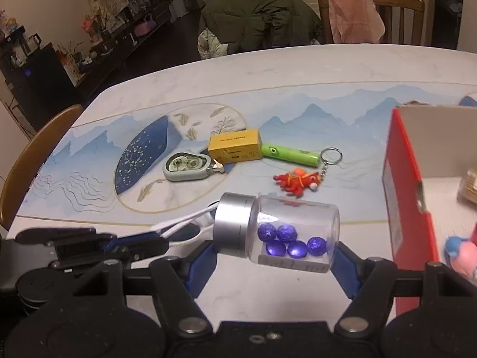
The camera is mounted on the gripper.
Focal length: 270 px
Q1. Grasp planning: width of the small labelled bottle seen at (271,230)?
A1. I'd estimate 3.5 cm.

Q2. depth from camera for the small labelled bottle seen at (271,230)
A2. Depth: 13.1 cm.

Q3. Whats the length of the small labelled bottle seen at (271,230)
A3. Roughly 6.1 cm.

